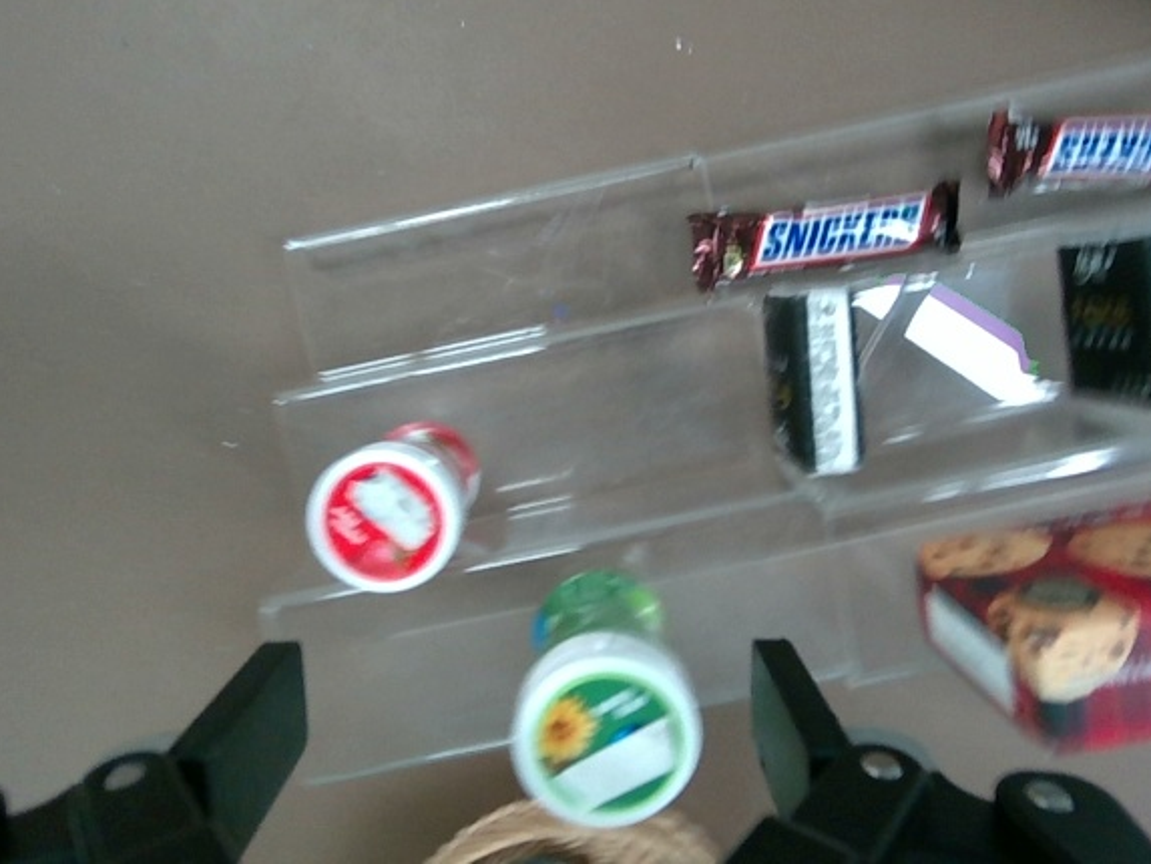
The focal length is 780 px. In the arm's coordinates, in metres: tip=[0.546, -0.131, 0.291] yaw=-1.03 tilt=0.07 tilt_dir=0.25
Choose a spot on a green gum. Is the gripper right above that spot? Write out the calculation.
Green gum: at (605, 720)
Going straight down, the gripper lands at: (557, 440)
Error right in the image ≈ 0.017 m
Error up in the image ≈ -0.051 m
Image right, in the arm's axes = (cos(yaw), sin(yaw)) = (cos(-1.03), sin(-1.03)) = (0.515, -0.857)
Image up, in the arm's axes = (-sin(yaw), cos(yaw)) = (0.857, 0.515)
Move = error right × image right + error up × image up = 0.017 × (0.515, -0.857) + (-0.051) × (0.857, 0.515) = (-0.035, -0.041) m
Goal = tip + move = (0.546, -0.131) + (-0.035, -0.041) = (0.511, -0.172) m
Length of the move = √((-0.035)² + (-0.041)²) = 0.054 m
Lined up (within 0.02 m)? 0.054 ≥ 0.02, so no
